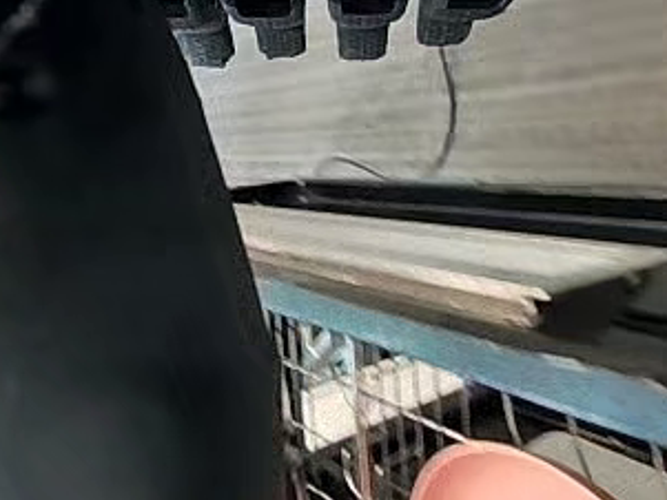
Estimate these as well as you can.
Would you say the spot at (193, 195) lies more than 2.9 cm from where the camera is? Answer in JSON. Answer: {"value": true}
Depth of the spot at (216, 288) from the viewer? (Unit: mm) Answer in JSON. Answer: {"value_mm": 61}
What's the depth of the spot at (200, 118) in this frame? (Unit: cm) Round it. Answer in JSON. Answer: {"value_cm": 6}
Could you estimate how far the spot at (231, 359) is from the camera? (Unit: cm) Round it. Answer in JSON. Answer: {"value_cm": 6}
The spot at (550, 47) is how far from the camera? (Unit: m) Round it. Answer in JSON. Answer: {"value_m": 0.82}
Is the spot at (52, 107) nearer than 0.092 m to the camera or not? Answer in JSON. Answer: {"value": true}
